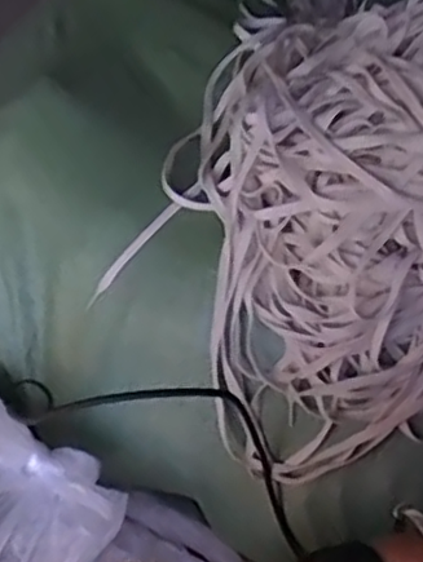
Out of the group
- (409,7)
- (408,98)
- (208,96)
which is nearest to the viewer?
(408,98)

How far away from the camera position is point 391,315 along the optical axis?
557mm

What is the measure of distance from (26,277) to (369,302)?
30.2 cm

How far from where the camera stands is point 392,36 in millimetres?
648

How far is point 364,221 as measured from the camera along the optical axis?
0.558 meters

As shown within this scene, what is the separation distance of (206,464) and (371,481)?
0.453ft

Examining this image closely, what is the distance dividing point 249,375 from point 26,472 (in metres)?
0.200

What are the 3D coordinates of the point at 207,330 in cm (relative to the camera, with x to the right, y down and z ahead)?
(-0.3, 3.9, 61.1)

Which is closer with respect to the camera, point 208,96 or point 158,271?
point 158,271

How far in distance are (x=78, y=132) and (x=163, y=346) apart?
0.679ft

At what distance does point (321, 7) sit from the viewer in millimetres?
1030

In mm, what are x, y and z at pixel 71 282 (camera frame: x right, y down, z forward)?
(-116, 3, 671)

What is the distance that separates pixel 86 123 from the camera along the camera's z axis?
0.711m

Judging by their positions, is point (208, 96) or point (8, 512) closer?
point (8, 512)

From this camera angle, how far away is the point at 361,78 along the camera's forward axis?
2.012 ft

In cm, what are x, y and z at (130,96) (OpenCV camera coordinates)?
(-7.2, -16.1, 74.1)

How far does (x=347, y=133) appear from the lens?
0.584 meters

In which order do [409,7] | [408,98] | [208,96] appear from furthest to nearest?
[208,96]
[409,7]
[408,98]

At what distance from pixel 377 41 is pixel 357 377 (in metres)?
0.264

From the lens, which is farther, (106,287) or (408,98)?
(106,287)

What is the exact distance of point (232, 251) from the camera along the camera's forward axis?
23.51 inches

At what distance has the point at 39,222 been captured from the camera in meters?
0.690

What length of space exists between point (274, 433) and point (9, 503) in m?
0.220
